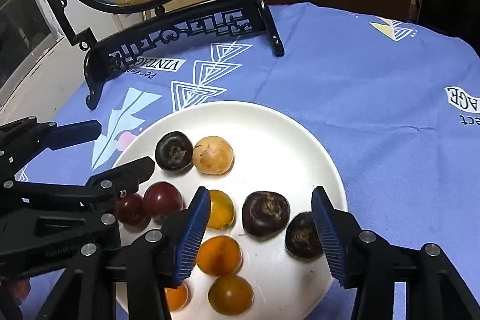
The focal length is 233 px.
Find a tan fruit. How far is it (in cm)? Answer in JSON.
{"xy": [212, 155], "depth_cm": 22.4}
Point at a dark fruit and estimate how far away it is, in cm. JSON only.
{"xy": [173, 150], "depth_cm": 23.4}
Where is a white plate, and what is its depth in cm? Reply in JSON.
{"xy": [298, 136], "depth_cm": 23.1}
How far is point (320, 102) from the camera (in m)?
0.295
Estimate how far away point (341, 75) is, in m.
0.322
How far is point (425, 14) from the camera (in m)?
0.687
